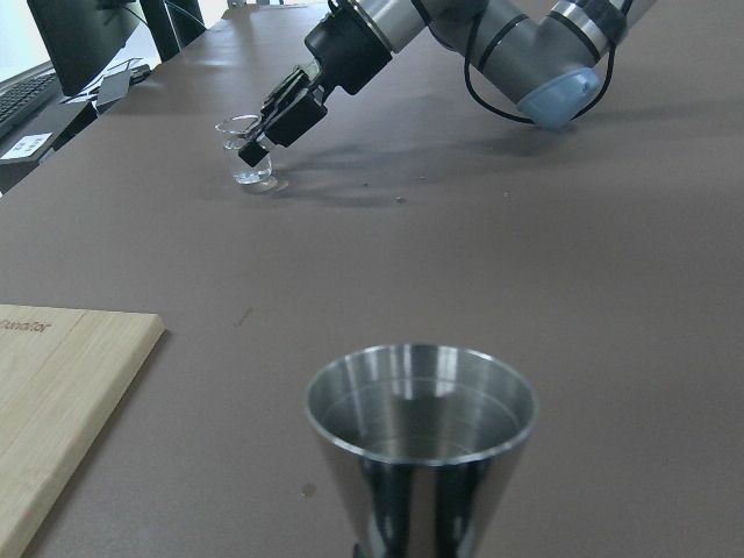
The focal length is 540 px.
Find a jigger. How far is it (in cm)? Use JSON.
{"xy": [422, 427], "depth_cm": 13.8}
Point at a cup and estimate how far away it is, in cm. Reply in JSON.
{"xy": [257, 179], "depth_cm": 60.0}
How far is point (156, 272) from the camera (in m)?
0.49
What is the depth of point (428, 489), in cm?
9.9
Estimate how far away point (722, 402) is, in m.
0.33
